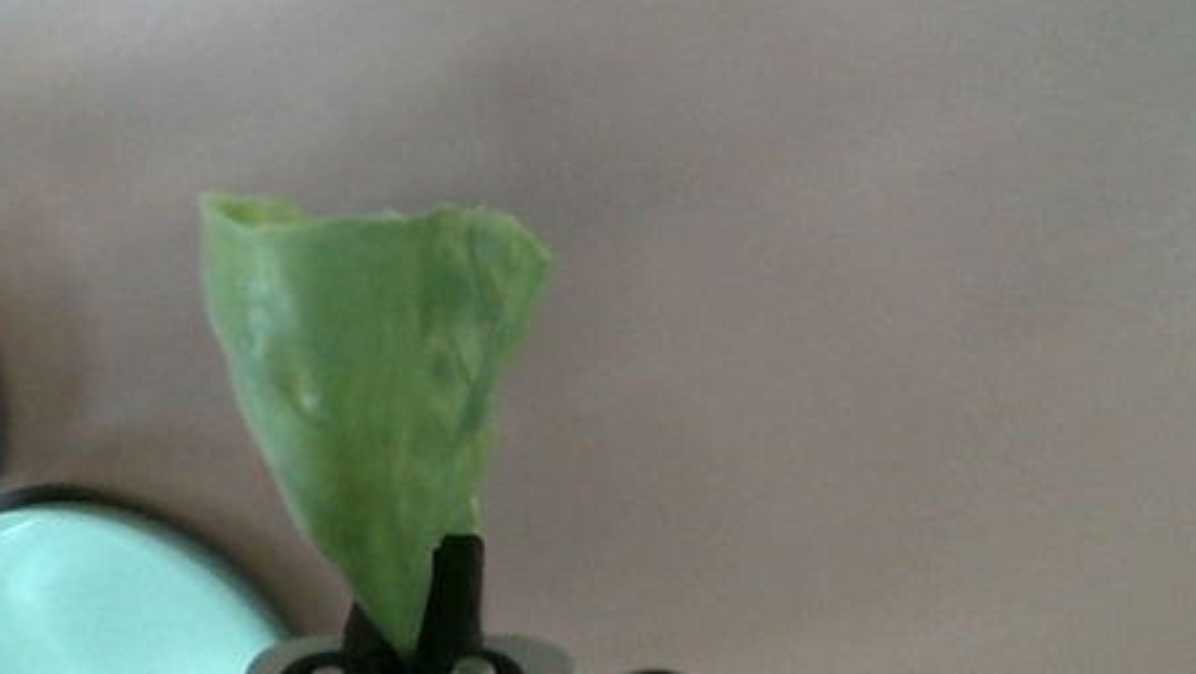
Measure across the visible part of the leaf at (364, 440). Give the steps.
Physical size: about 5.1 cm
Endpoints: (357, 601), (376, 218)
Size in pixels = sqrt((376 - 357)^2 + (601 - 218)^2) = 383 px
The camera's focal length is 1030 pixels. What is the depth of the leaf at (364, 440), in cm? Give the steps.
Distance from the camera = focal length * physical size / size in pixels = 1030 * 5.1 / 383 = 13.7 cm
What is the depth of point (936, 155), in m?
0.30
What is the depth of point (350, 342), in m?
0.14
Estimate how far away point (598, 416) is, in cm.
36.9
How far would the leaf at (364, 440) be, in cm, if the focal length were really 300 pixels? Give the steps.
Distance from the camera = focal length * physical size / size in pixels = 300 * 5.1 / 383 = 4.0 cm
